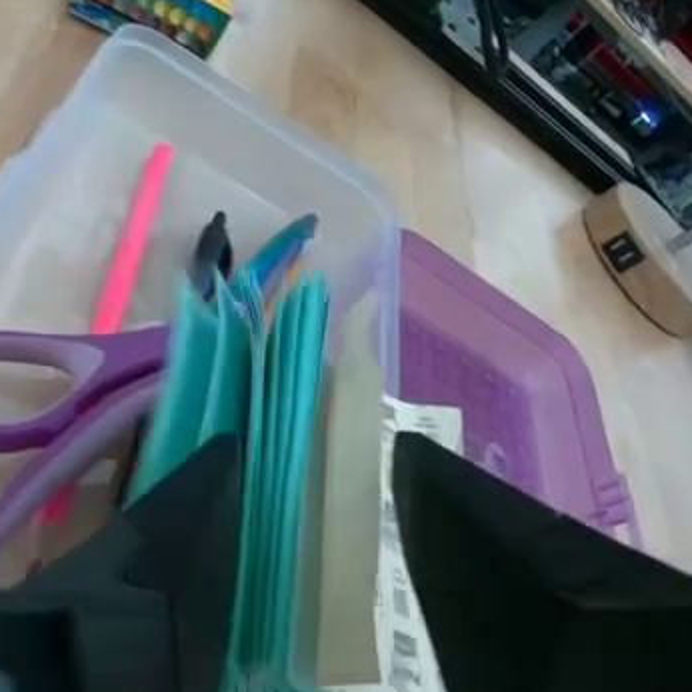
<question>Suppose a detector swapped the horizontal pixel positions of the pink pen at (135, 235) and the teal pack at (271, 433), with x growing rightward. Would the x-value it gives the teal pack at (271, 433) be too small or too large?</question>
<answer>too small</answer>
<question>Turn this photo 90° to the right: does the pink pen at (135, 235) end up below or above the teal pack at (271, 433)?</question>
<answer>above</answer>
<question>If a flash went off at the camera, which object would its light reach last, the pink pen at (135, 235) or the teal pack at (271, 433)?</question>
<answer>the pink pen</answer>
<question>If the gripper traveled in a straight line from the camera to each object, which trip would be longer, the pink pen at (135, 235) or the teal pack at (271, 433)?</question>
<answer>the pink pen</answer>
